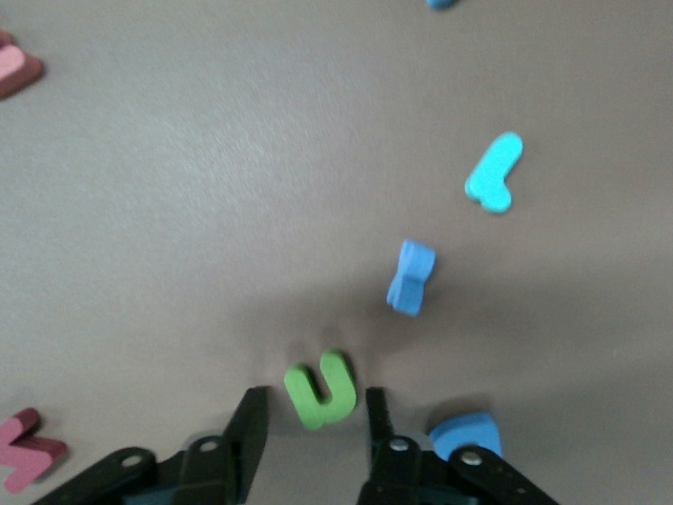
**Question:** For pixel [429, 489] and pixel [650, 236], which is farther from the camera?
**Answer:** Pixel [650, 236]

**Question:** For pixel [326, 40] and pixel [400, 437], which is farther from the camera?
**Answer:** Pixel [326, 40]

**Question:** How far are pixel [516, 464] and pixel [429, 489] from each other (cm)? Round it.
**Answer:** Around 7cm

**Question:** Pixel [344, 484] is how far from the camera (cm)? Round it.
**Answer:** Around 16cm

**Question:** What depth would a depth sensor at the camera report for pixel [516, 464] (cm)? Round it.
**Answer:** Around 16cm

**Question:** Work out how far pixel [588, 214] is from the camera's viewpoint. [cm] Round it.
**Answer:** Around 15cm

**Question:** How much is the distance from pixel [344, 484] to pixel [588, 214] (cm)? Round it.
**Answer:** Around 14cm

